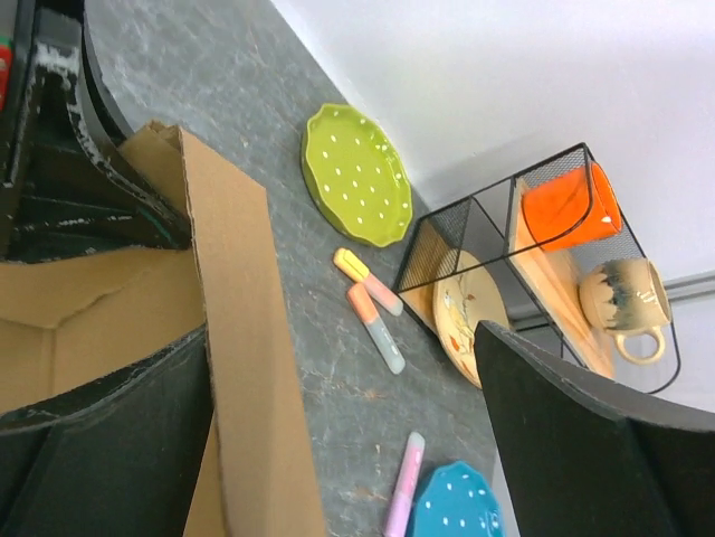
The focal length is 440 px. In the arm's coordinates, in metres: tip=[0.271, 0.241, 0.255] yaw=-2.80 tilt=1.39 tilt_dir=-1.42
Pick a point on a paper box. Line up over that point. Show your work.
Paper box: at (80, 319)
Going straight down, the gripper lands at: (283, 352)
Gap right in the image ≈ -0.043 m
Gap up in the image ≈ 0.042 m
Image right, in the arm's axes = (cos(yaw), sin(yaw)) = (cos(-2.80), sin(-2.80)) = (-0.942, -0.335)
Image up, in the arm's axes = (-sin(yaw), cos(yaw)) = (0.335, -0.942)
Move = gap right × image right + gap up × image up = -0.043 × (-0.942, -0.335) + 0.042 × (0.335, -0.942) = (0.055, -0.025) m
Goal = tip + move = (0.271, 0.241) + (0.055, -0.025) = (0.326, 0.216) m
Distance to move = √(0.055² + (-0.025)²) = 0.060 m
Lined up before the move (within 0.02 m)? 0.060 ≥ 0.02, so no
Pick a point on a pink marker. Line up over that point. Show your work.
Pink marker: at (400, 508)
Going straight down, the gripper lands at: (283, 352)
Gap right in the image ≈ 0.293 m
Gap up in the image ≈ -0.077 m
Image right, in the arm's axes = (cos(yaw), sin(yaw)) = (cos(-2.80), sin(-2.80)) = (-0.942, -0.335)
Image up, in the arm's axes = (-sin(yaw), cos(yaw)) = (0.335, -0.942)
Move = gap right × image right + gap up × image up = 0.293 × (-0.942, -0.335) + (-0.077) × (0.335, -0.942) = (-0.302, -0.026) m
Goal = tip + move = (0.271, 0.241) + (-0.302, -0.026) = (-0.031, 0.215) m
Distance to move = √((-0.302)² + (-0.026)²) = 0.303 m
Lined up before the move (within 0.02 m)? 0.303 ≥ 0.02, so no
